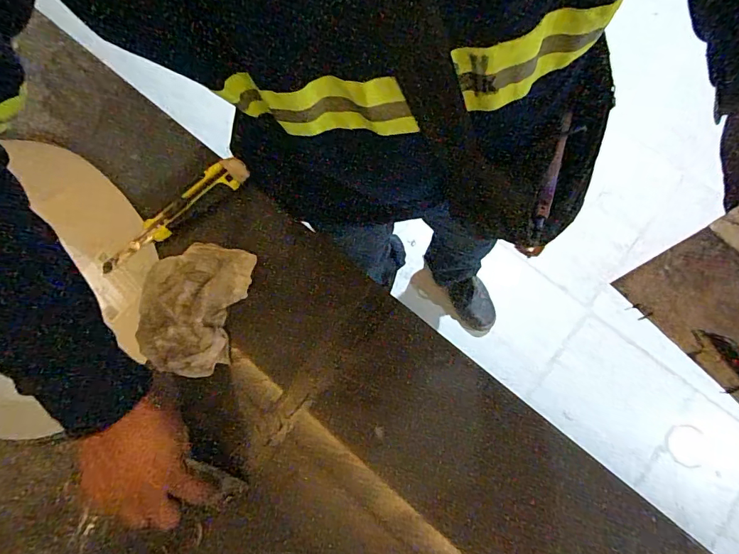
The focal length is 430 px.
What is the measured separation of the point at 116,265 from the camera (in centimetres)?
51.4

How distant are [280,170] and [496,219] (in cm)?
27.5

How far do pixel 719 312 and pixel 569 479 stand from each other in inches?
11.90

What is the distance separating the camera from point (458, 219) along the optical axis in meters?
0.467

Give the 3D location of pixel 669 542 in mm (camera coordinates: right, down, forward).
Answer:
(311, 275, 441)

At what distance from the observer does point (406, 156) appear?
1.614 feet

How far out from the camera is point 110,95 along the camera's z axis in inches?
21.24

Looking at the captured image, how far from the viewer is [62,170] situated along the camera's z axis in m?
0.662

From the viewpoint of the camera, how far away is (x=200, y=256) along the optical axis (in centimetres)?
51.5

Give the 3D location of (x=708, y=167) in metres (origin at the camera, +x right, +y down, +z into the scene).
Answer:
(0.982, -0.316, 1.230)

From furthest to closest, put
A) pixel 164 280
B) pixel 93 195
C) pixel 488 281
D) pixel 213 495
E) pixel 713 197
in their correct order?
pixel 488 281 → pixel 713 197 → pixel 93 195 → pixel 164 280 → pixel 213 495

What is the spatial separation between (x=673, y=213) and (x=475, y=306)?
65.3 cm

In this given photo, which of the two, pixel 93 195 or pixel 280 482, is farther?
pixel 93 195

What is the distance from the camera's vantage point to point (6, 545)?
426mm

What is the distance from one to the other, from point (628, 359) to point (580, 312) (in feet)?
0.598

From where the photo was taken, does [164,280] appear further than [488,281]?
No

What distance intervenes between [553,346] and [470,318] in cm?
30.4

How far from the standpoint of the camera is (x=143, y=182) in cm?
56.2

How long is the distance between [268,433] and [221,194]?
296mm

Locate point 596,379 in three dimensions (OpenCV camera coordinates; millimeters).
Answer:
(670, 303, 1254)

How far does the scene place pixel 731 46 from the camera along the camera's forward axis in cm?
26.5

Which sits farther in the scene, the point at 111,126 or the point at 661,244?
the point at 661,244

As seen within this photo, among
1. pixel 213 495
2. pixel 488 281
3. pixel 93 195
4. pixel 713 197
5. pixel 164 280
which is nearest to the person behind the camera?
pixel 213 495
